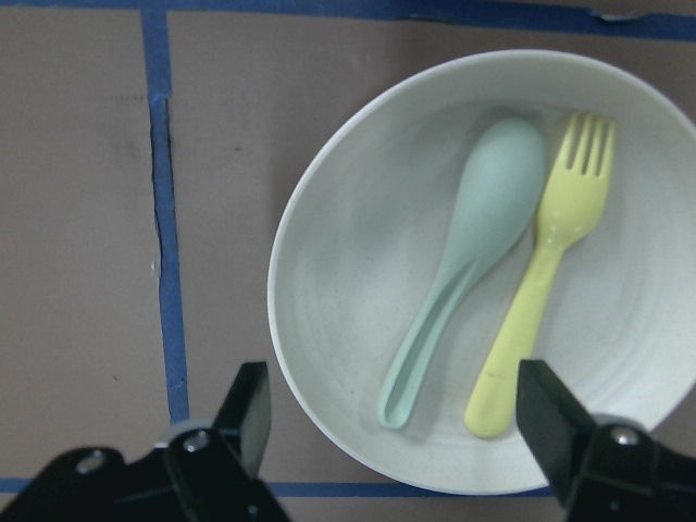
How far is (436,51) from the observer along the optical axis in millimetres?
209

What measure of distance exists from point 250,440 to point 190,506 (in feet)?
0.16

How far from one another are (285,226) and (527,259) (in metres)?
0.11

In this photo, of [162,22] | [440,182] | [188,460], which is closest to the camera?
[188,460]

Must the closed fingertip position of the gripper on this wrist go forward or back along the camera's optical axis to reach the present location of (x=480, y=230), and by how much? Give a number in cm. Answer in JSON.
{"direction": "forward", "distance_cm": 5.3}

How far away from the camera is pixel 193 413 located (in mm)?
257

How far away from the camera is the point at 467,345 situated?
0.824ft

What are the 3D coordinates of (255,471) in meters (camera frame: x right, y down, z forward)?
(-0.026, 0.054, 0.129)

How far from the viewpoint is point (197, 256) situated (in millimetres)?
230

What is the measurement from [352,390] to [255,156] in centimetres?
12.0

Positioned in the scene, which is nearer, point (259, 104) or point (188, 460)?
point (188, 460)

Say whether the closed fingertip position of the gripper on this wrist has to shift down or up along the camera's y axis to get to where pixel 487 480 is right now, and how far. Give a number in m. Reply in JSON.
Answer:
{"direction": "down", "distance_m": 0.071}

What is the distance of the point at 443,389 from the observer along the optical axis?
0.26 metres

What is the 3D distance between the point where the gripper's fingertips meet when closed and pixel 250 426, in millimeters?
49

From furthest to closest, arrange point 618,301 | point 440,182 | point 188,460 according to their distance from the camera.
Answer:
point 618,301
point 440,182
point 188,460

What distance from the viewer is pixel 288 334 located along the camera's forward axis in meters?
0.22

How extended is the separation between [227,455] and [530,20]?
0.645ft

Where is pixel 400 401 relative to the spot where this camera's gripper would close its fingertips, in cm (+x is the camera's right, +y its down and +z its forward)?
(1.0, 3.0, 8.4)

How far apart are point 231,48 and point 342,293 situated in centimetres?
11.5

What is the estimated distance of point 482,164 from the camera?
0.21 m

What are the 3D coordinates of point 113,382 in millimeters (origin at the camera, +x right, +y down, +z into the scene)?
(-119, 60, 248)

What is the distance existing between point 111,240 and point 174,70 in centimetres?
7.9

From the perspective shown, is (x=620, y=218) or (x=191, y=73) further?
(x=620, y=218)

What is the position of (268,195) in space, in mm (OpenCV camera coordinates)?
(-39, -28, 223)

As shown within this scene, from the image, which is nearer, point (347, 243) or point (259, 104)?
point (259, 104)

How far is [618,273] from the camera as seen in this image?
9.73 inches

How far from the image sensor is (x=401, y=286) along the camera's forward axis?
24.2 centimetres
